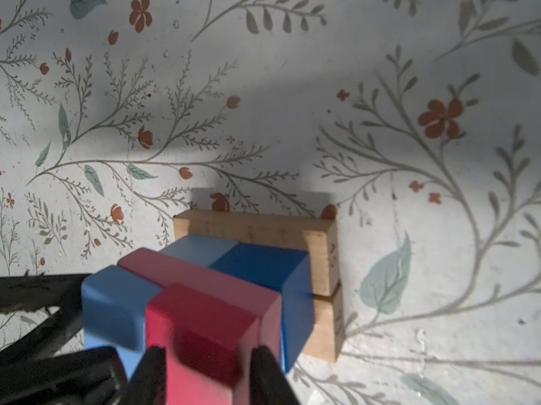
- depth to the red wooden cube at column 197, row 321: 9.9 cm
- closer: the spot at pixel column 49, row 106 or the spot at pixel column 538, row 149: The spot at pixel column 538, row 149
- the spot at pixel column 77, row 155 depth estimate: 21.1 cm
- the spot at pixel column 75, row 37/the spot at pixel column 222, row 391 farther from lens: The spot at pixel column 75, row 37
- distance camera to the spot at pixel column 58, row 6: 18.7 cm
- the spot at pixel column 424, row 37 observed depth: 12.3 cm
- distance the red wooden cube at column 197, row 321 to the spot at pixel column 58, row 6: 20.0 cm
